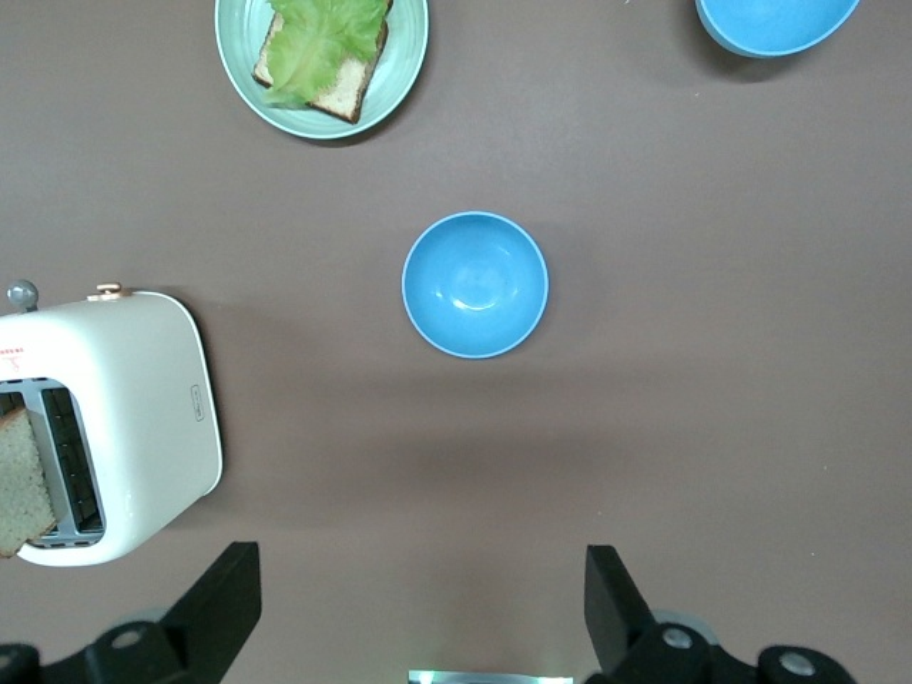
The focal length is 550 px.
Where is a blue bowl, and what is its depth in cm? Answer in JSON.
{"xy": [473, 274], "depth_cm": 54.4}
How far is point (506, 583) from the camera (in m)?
0.622
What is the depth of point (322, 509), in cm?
62.3
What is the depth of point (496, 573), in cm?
62.1
